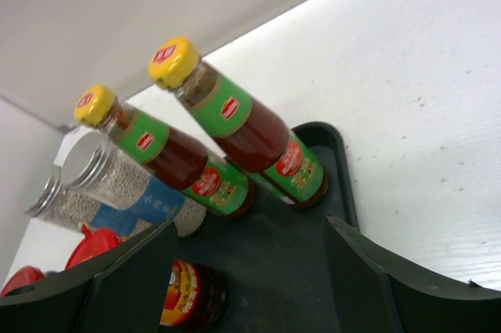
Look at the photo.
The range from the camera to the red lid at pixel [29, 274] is 30 cm.
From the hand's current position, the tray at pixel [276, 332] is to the right.
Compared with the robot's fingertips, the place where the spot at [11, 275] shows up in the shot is lower.
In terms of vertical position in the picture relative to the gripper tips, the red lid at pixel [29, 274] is further down.
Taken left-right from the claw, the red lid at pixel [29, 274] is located 20 cm to the left.
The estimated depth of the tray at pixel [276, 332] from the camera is 29 cm.
